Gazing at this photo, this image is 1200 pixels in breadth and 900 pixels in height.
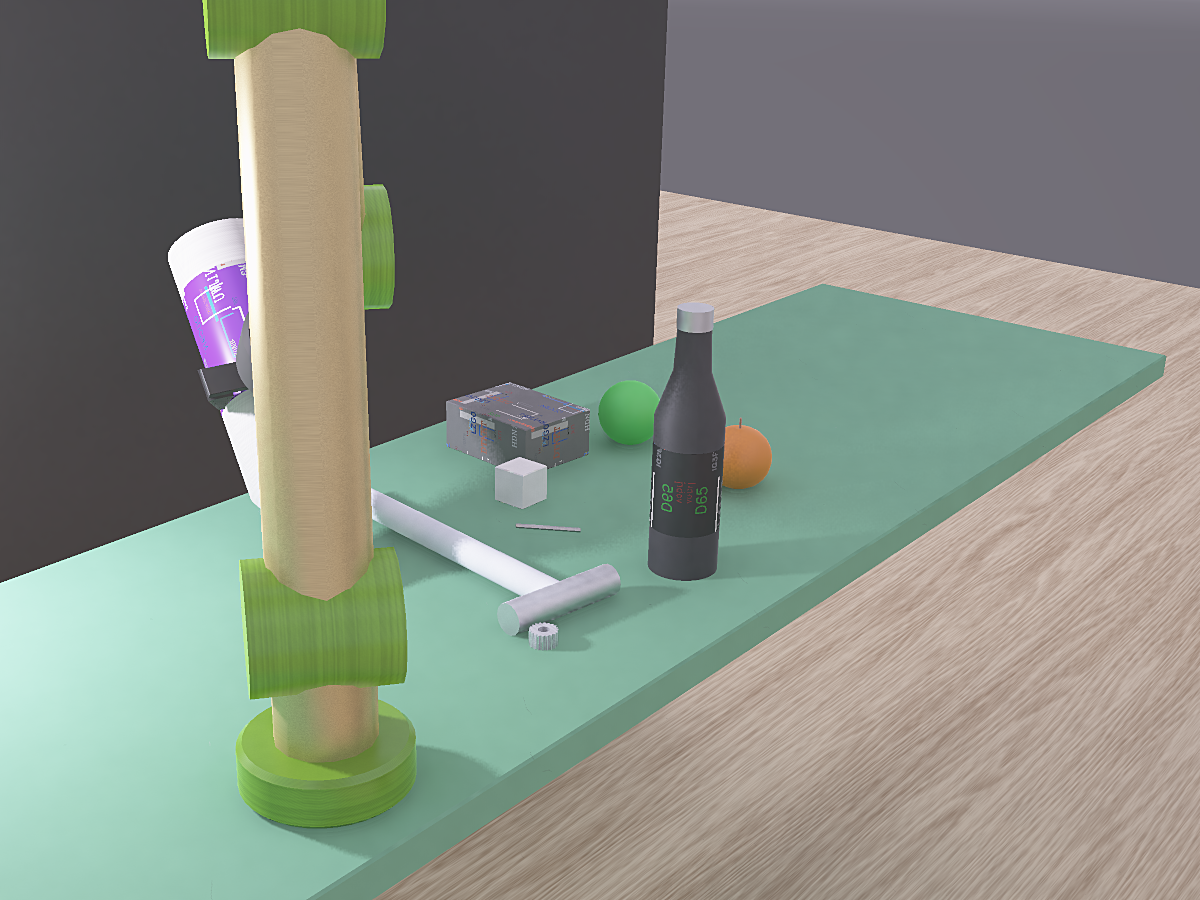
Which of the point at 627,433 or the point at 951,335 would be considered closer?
the point at 627,433

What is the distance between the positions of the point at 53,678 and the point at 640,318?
56.70 inches

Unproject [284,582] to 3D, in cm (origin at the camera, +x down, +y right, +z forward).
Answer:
(8.0, -19.0, 93.4)

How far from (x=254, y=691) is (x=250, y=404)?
15.18 inches

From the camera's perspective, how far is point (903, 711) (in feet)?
8.71

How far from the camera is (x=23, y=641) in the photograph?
1178mm

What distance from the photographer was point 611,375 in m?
1.82

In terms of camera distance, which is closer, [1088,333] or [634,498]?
[634,498]

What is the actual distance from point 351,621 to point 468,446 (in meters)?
0.64

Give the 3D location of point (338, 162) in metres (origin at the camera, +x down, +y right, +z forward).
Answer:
(-0.162, -0.148, 0.874)

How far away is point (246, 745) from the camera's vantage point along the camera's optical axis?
987mm

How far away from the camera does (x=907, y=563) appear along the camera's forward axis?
3.22 metres

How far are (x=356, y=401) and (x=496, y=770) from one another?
27.8 centimetres

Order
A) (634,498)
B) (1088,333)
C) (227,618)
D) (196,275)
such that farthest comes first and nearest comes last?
(1088,333) > (634,498) > (196,275) > (227,618)

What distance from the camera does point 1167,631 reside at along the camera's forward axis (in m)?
2.96

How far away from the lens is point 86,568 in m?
1.30

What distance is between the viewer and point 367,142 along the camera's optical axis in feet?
6.19

